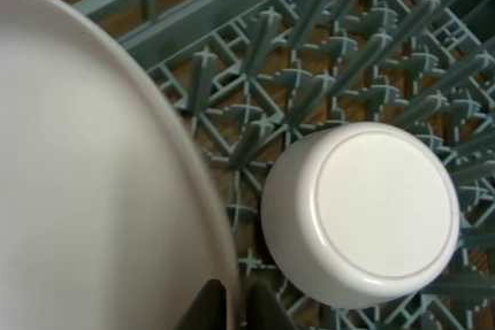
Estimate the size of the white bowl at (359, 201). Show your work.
True span ≈ 11.3 cm
Edge pixels: (268, 243), (452, 185)
Span in pixels = √((452 − 268)² + (243 − 185)²) = 193 px
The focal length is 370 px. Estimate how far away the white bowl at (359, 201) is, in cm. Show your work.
Distance = focal length × true span ÷ span in pixels = 370 × 11.3 ÷ 193 = 21.7 cm
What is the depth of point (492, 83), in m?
0.328
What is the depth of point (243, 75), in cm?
29.6
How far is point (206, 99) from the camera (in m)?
0.266
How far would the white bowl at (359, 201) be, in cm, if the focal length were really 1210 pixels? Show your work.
Distance = focal length × true span ÷ span in pixels = 1210 × 11.3 ÷ 193 = 70.8 cm
